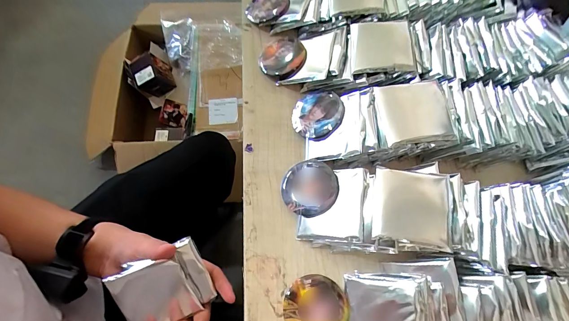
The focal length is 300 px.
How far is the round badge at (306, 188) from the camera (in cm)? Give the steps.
Opposite edges: (280, 188), (339, 188)
Real size: about 7.6 cm
Size in pixels = 339 - 280 = 59 px
Depth = focal length * real size / size in pixels = 300 * 7.6 / 59 = 38.6 cm
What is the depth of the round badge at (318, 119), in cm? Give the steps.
Opposite edges: (291, 116), (344, 116)
Real size: about 7.3 cm
Size in pixels = 344 - 291 = 53 px
Depth = focal length * real size / size in pixels = 300 * 7.3 / 53 = 41.3 cm
